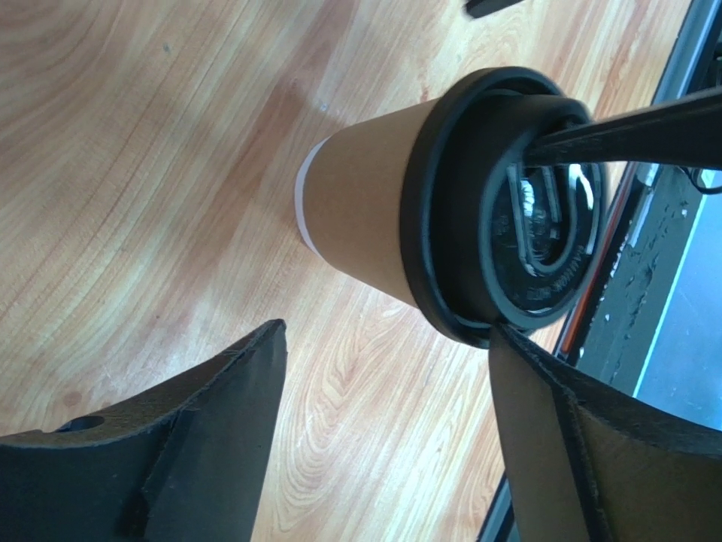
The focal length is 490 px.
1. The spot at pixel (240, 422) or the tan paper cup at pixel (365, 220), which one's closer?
The spot at pixel (240, 422).
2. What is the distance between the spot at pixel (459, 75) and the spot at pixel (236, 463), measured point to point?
22.6 centimetres.
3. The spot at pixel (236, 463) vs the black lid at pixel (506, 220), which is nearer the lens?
The spot at pixel (236, 463).
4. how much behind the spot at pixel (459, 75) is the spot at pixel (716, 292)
30.5 centimetres.
